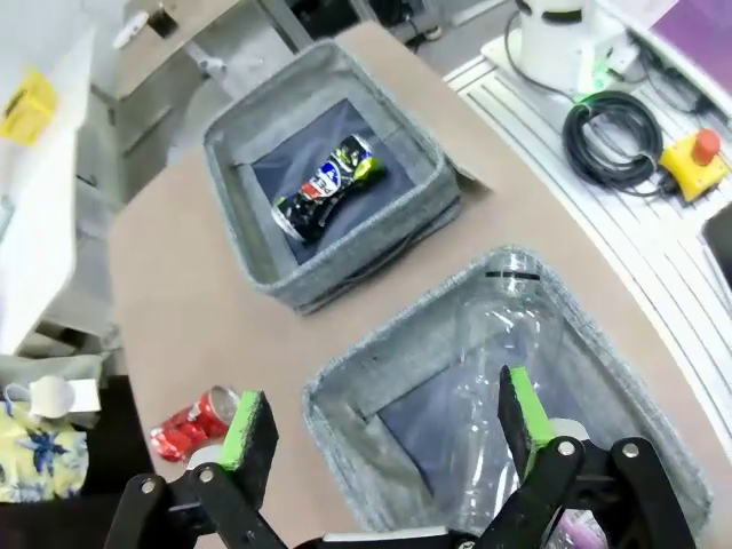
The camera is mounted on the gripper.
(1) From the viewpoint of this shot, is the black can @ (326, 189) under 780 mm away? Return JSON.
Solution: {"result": true}
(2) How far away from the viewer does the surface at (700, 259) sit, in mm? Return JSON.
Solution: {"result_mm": 418}
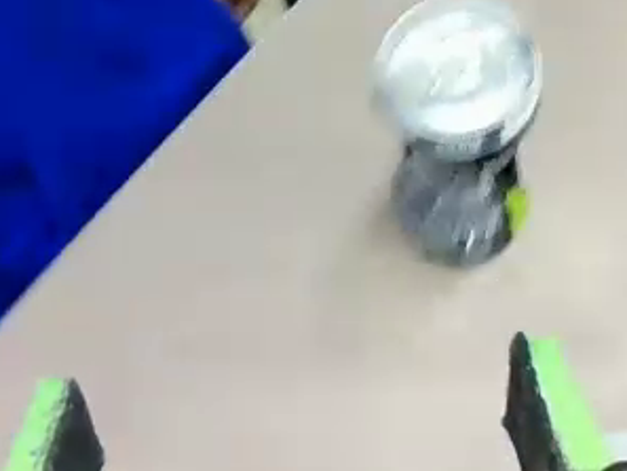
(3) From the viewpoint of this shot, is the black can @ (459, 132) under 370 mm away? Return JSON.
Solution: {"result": true}
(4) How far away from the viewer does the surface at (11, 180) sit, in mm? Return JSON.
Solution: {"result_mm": 384}
